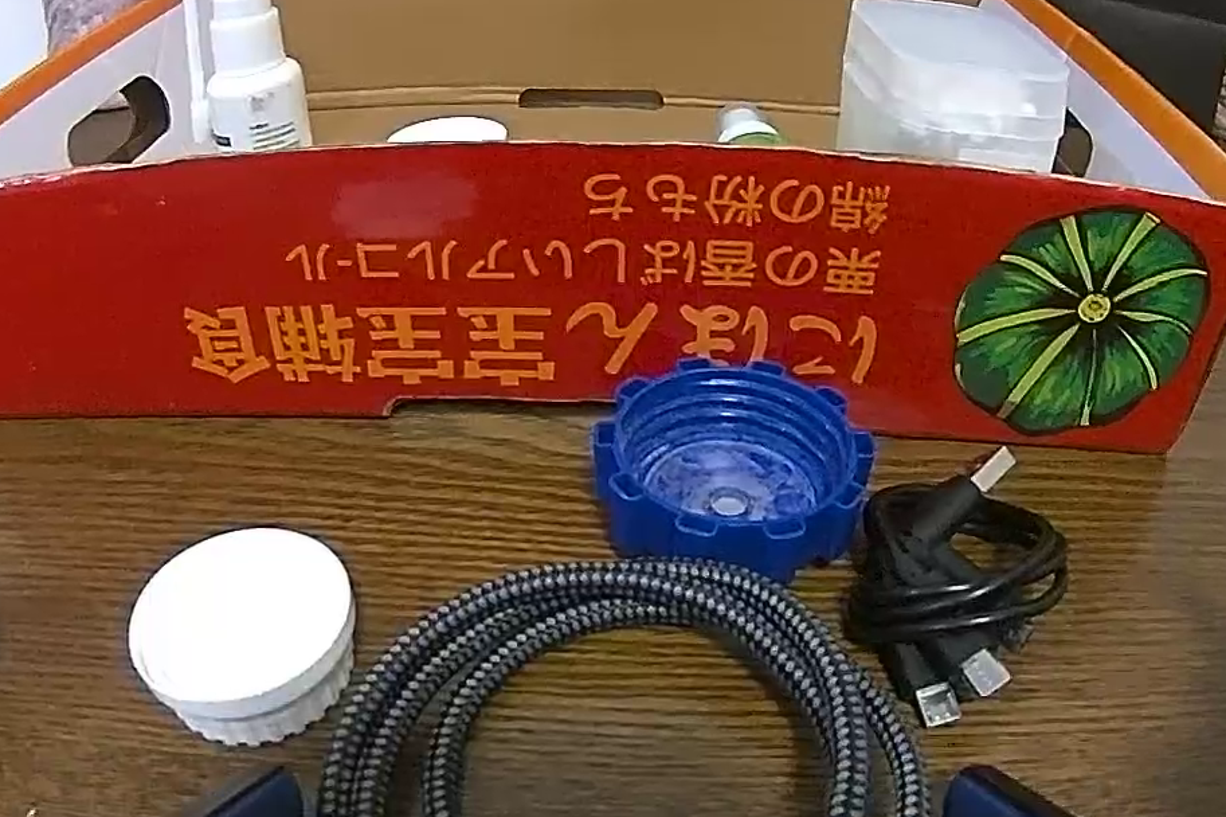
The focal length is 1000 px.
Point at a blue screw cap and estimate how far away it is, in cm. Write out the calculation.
Position in the image: (735, 477)
Endpoints: (590, 440), (867, 489)
Size in the image = sqrt((867 - 590)^2 + (489 - 440)^2) = 281 px
Actual size ≈ 5.5 cm
Depth = focal length * actual size / size in the image = 1000 * 5.5 / 281 = 19.6 cm
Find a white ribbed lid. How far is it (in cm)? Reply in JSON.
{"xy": [245, 632], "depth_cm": 16.4}
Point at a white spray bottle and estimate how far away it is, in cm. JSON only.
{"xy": [245, 67], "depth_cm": 24.6}
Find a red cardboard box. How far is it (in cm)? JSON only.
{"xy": [500, 282], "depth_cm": 20.2}
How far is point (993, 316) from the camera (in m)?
0.201
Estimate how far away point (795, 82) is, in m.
0.383
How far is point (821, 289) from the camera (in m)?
0.199
